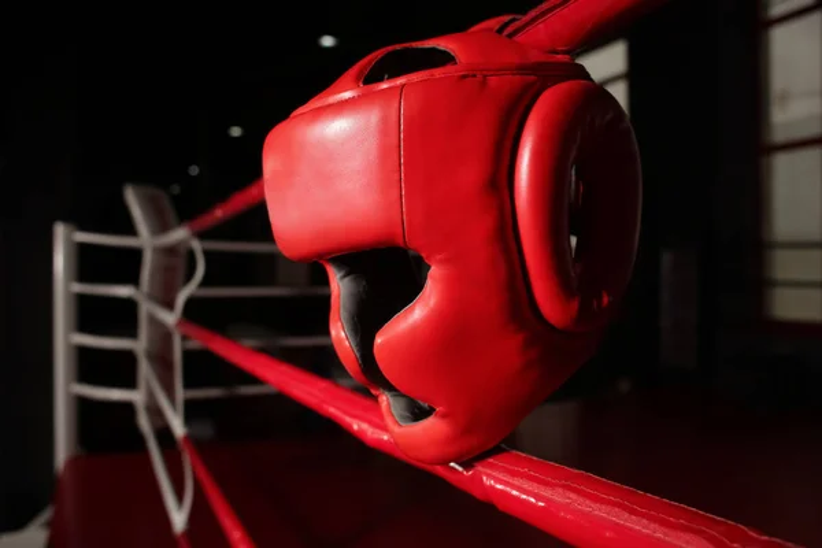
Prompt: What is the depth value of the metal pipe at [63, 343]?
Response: 4453 millimeters.

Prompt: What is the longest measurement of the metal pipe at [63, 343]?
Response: 1350 millimeters.

